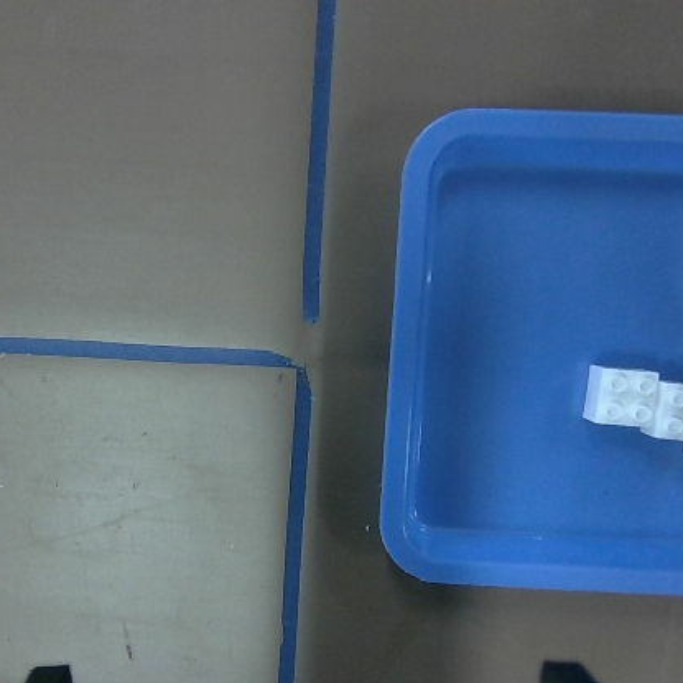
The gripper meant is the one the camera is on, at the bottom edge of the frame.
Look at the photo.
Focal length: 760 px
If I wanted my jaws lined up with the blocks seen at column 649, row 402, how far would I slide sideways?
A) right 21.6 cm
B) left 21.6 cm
A)
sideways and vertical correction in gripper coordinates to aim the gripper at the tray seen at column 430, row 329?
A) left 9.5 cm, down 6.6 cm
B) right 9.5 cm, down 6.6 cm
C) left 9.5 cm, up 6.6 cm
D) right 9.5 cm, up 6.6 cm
D)
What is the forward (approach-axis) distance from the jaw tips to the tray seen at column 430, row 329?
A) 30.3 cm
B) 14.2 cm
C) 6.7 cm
A)
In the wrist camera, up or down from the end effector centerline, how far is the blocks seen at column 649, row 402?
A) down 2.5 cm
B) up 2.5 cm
B)
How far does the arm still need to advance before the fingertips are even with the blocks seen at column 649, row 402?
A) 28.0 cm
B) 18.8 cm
A)
